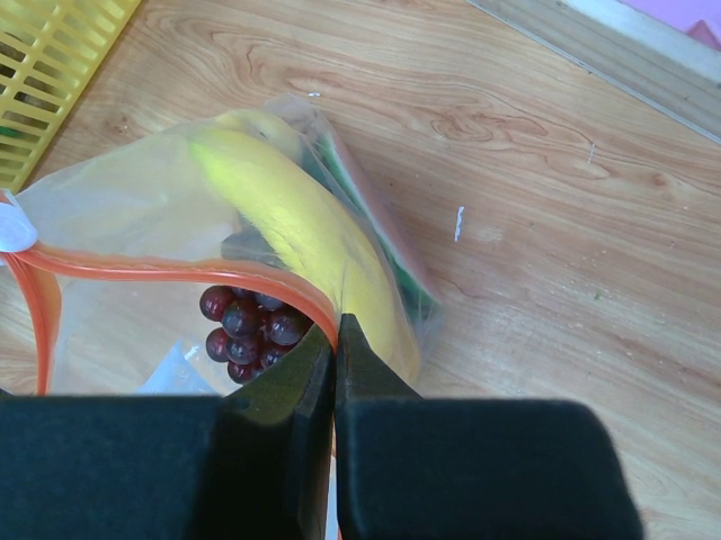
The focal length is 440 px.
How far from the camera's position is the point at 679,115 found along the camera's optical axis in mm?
289

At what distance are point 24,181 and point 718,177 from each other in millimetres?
565

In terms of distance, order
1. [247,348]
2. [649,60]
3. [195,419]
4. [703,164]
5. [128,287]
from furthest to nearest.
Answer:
[128,287], [703,164], [649,60], [247,348], [195,419]

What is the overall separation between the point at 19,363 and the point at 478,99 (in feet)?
1.540

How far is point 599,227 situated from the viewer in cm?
30.3

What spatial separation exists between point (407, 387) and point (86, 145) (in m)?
0.429

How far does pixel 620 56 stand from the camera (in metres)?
0.275

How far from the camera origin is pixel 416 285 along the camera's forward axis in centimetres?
31.9

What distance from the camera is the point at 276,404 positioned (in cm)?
7.4

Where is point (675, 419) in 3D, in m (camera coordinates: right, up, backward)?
(0.212, -0.102, -0.289)

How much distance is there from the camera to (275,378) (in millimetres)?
89

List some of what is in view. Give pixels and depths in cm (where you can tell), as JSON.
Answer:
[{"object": "yellow banana", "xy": [299, 241], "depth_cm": 18.5}, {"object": "white slider", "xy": [14, 233]}]

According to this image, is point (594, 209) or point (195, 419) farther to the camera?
point (594, 209)

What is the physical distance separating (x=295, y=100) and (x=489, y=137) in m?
0.156

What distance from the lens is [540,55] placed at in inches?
12.43

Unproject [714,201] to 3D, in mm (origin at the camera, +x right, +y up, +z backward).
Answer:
(238, 43, -289)

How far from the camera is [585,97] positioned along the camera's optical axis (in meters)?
0.308

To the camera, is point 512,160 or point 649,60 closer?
point 649,60
